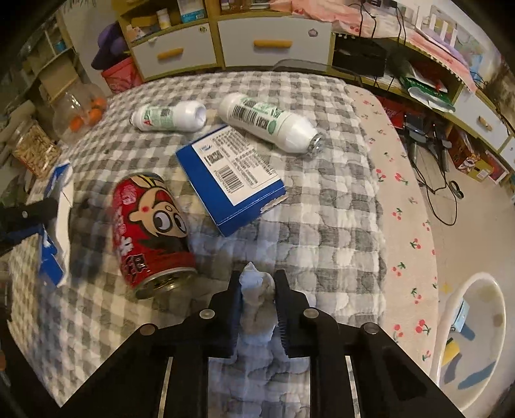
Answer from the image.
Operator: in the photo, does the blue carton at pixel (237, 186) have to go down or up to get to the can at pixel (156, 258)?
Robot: Down.
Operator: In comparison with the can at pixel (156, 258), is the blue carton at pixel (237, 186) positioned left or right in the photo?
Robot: Right.
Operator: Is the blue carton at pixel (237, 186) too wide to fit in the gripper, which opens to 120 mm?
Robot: No.
